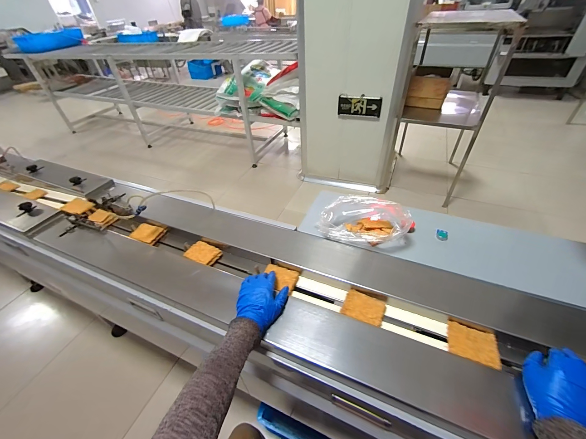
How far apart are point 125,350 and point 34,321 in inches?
21.61

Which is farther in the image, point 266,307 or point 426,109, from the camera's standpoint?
point 426,109

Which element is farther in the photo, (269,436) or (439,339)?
(269,436)

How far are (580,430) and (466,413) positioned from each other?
0.69 meters

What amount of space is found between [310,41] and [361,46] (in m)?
0.35

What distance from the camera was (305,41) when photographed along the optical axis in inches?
68.88

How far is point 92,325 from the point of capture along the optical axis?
1.44 meters

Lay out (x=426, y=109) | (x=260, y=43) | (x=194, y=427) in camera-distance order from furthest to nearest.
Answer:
(x=260, y=43) → (x=426, y=109) → (x=194, y=427)

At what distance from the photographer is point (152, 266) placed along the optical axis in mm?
817

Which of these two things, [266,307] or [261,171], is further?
[261,171]

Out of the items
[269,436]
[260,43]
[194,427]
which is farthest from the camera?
[260,43]

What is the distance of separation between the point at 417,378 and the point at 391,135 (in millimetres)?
1585

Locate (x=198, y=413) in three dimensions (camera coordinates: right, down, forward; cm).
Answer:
(-12.0, 24.5, 32.6)

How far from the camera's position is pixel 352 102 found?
6.138ft

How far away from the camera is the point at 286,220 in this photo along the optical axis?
2076mm

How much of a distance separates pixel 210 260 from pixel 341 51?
5.429 feet

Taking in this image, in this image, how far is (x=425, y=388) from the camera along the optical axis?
3.373 ft

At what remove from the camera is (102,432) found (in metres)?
1.36

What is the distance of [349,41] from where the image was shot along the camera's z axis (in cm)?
164.3

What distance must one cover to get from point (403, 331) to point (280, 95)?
2.15 meters

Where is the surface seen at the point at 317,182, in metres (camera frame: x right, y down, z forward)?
(0.238, -0.352, 2.486)

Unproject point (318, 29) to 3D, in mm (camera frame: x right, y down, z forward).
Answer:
(163, -1229, 1668)

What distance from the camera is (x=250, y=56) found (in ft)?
7.22
